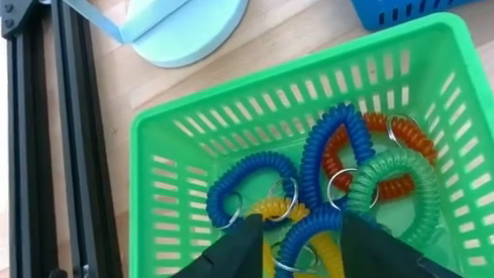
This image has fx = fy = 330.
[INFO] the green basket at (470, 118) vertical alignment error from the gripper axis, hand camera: up: 0.033 m
